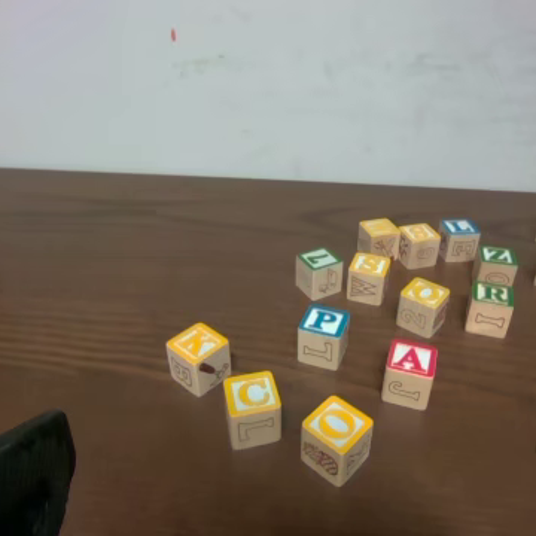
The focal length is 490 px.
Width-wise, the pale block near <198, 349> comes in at 4.4 cm.
